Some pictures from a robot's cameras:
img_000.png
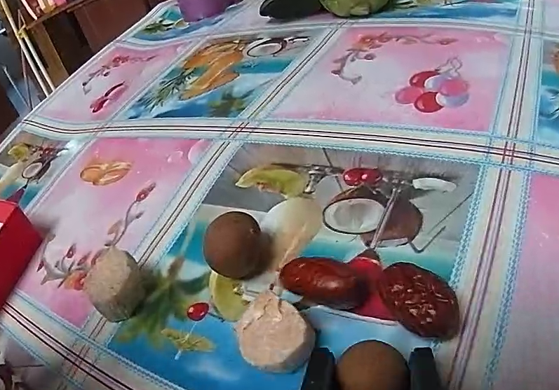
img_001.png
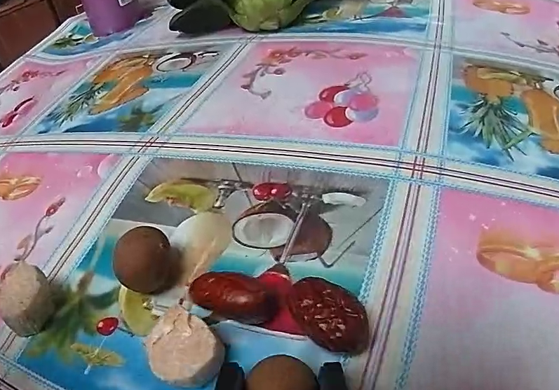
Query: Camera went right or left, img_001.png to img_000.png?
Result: Left.
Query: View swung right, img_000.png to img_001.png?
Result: Yes.
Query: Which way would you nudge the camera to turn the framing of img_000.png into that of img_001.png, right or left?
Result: Right.
